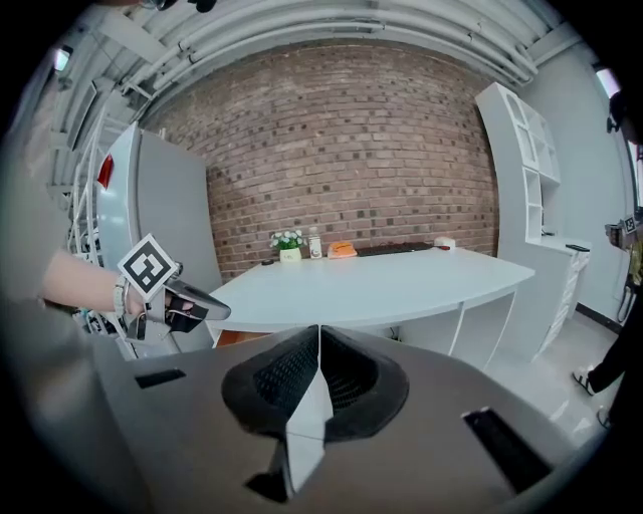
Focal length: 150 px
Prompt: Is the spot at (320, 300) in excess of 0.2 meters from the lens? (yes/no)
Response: yes

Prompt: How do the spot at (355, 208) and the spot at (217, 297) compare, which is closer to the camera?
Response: spot at (217, 297)

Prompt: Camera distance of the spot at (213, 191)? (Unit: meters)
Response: 0.888

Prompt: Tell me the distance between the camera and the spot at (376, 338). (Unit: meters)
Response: 0.084

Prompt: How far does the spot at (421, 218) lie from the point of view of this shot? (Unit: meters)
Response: 0.846

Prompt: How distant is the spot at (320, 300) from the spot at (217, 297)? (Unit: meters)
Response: 0.376

